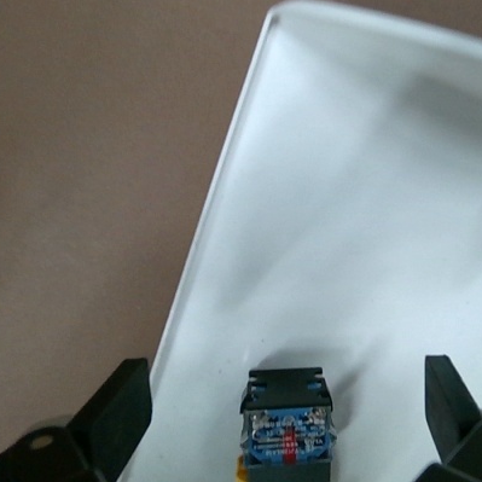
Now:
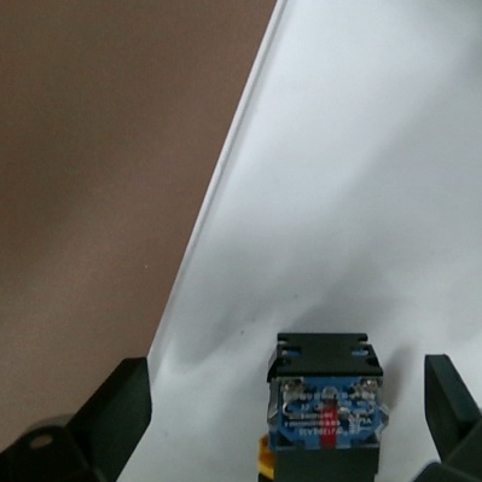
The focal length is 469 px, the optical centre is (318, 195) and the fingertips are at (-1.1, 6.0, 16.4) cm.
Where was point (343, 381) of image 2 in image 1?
[299, 411]
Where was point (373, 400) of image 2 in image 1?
[323, 425]
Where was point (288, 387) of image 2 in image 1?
[256, 418]
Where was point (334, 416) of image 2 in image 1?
[292, 439]
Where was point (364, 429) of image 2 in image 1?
[317, 448]
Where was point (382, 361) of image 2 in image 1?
[332, 391]
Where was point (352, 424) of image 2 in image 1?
[307, 445]
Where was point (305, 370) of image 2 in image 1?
[268, 404]
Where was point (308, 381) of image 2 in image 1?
[271, 412]
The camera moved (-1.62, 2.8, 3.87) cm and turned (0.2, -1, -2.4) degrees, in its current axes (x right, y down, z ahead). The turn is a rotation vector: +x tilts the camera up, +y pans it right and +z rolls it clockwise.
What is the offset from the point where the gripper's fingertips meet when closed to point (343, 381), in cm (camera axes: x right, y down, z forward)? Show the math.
In image 1: (299, 411)
Lens distortion: small
Without the rotation = (299, 411) rotated by (-0.2, 1, 2.4) degrees = (298, 412)
Shift in x = 298 − 343 = -45 px
Pixels from centre = 298 − 318 = -20 px
Depth = (focal length × move right − pixels from centre × move ahead) / shift = (469 × (-1.62) − (-20) × 3.87) / (-45) = (-759.78 − (-77.4)) / (-45) = -682.38 / (-45) = 15.2 cm
Right of the camera = (x − centre x) × depth / focal length = (343 − 318) × 15.2 / 469 = 0.8 cm
Down from the camera = (y − centre y) × depth / focal length = (381 − 195) × 15.2 / 469 = 6.0 cm
Offset = (right, down, depth) − fingertips = (0.8, 6.0, 15.2) − (-1.1, 6.0, 16.4) = (1.9, 0.0, -1.2) cm
Between the fingers? yes
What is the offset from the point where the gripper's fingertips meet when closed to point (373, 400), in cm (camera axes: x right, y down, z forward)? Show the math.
In image 1: (323, 425)
Lens distortion: small
Without the rotation = (323, 425) rotated by (-0.2, 1, 2.4) degrees = (322, 427)
Shift in x = 322 − 373 = -51 px
Pixels from centre = 322 − 318 = 4 px
Depth = (focal length × move right − pixels from centre × move ahead) / shift = (469 × (-1.62) − 4 × 3.87) / (-51) = (-759.78 − 15.48) / (-51) = -775.26 / (-51) = 15.2 cm
Right of the camera = (x − centre x) × depth / focal length = (373 − 318) × 15.2 / 469 = 1.8 cm
Down from the camera = (y − centre y) × depth / focal length = (400 − 195) × 15.2 / 469 = 6.6 cm
Offset = (right, down, depth) − fingertips = (1.8, 6.6, 15.2) − (-1.1, 6.0, 16.4) = (2.9, 0.6, -1.2) cm
Between the fingers? maybe
